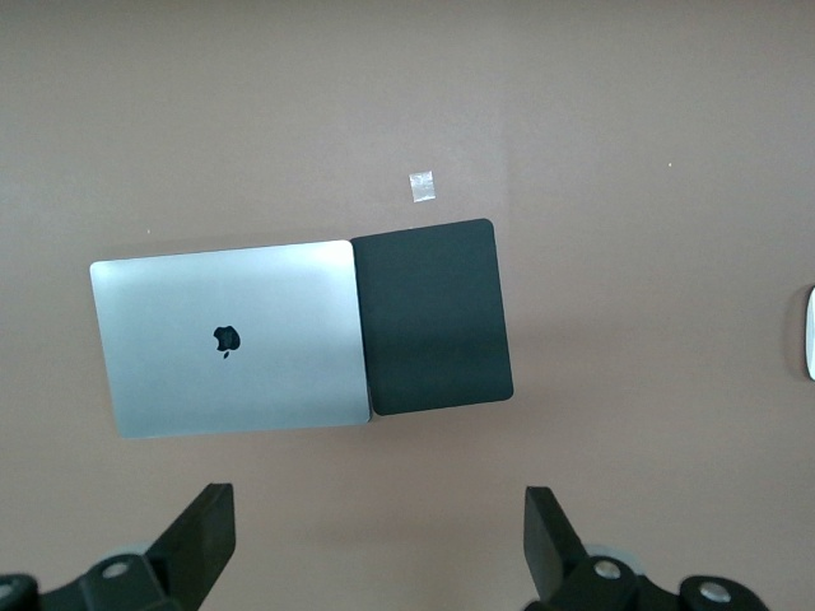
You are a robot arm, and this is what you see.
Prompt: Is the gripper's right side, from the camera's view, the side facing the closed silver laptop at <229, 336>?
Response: No.

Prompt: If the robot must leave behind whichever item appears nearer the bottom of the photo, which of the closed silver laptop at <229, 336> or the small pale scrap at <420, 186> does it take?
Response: The small pale scrap.

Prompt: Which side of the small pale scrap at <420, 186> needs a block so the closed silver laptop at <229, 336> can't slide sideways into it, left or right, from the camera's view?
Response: Left.

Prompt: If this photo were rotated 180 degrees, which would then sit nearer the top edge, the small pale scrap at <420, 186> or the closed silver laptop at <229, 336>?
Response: The closed silver laptop.

